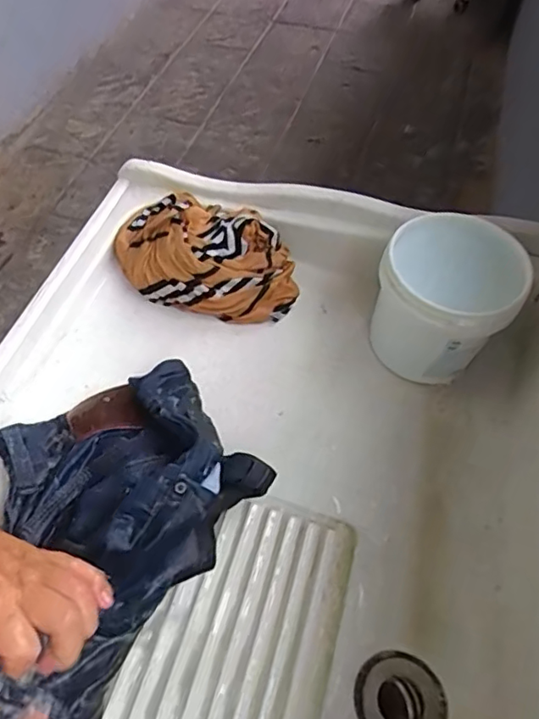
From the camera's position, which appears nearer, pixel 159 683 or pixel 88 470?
pixel 159 683

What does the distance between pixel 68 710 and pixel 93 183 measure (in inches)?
71.59

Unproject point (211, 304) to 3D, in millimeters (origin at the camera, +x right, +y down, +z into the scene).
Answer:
(-59, -55, 567)

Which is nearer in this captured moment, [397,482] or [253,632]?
[253,632]

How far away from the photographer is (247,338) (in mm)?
581

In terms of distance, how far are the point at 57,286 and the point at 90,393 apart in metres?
0.12

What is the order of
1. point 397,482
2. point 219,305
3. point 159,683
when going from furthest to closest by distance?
point 219,305
point 397,482
point 159,683

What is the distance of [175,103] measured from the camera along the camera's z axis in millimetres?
2139

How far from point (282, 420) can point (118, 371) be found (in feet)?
0.54

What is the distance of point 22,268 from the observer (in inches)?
64.24

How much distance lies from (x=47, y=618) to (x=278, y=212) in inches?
17.54

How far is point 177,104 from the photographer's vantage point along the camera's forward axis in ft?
7.00

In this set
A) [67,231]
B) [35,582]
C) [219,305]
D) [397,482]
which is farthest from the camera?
[67,231]

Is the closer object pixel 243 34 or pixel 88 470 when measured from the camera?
pixel 88 470

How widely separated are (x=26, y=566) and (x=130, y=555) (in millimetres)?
68

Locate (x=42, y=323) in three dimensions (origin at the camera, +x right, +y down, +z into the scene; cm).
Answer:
(-21.9, -3.5, 53.7)

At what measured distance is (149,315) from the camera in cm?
58.3

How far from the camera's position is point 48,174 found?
1.87m

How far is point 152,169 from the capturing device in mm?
639

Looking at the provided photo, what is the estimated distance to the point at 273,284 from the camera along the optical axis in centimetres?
58.4

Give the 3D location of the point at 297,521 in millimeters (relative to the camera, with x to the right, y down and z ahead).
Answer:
(23, 138, 480)

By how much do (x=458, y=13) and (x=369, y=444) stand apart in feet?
8.15

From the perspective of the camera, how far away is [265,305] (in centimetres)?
58.1
